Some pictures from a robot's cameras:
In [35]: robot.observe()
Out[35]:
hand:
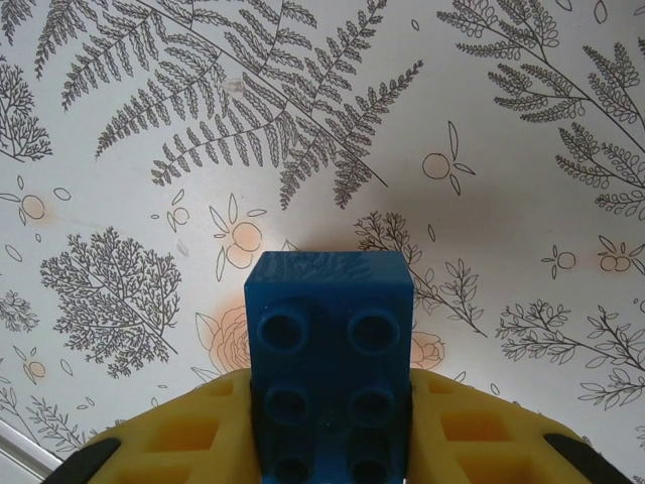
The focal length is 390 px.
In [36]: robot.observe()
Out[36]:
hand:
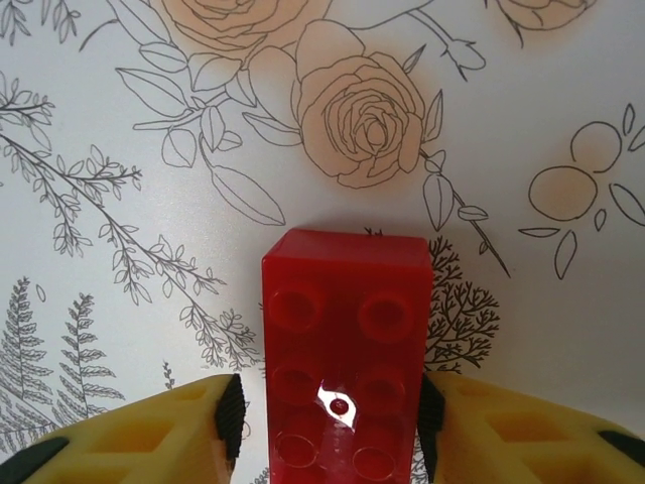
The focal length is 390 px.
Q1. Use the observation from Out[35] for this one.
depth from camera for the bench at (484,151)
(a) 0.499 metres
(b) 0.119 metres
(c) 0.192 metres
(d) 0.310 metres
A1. (b)

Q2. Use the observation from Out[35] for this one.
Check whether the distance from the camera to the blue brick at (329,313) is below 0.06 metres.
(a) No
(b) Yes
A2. (a)

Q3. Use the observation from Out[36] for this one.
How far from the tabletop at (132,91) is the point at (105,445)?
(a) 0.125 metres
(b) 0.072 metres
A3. (b)

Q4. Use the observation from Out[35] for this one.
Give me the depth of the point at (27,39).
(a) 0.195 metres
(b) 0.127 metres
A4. (b)

